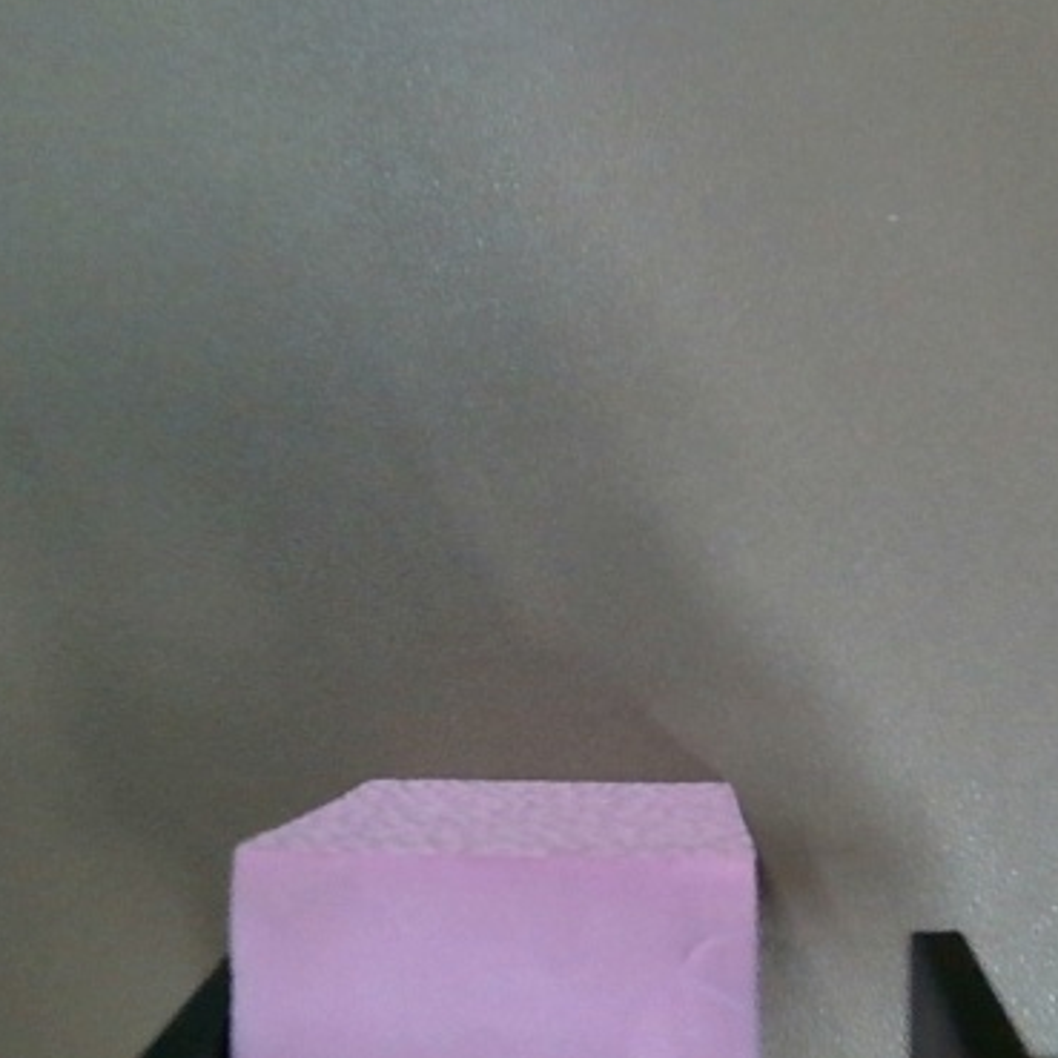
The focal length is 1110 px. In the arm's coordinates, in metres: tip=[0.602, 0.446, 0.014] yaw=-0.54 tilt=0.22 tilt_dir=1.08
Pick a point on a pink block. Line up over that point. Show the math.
Pink block: pixel (503, 1025)
Where the gripper would land: (604, 958)
Error right in the picture ≈ -0.008 m
Error up in the picture ≈ 0.004 m
Picture right, in the arm's axes = (cos(yaw), sin(yaw)) = (cos(-0.54), sin(-0.54)) = (0.858, -0.514)
Picture up, in the arm's axes = (-sin(yaw), cos(yaw)) = (0.514, 0.858)
Move = error right * picture right + error up * picture up = -0.008 * (0.858, -0.514) + 0.004 * (0.514, 0.858) = (-0.005, 0.008) m
Goal = tip + move = (0.602, 0.446) + (-0.005, 0.008) = (0.597, 0.454) m
Distance to move = sqrt((-0.005)^2 + 0.008^2) = 0.009 m
Lined up to begin with (within 0.02 m)? 0.009 < 0.02, so yes
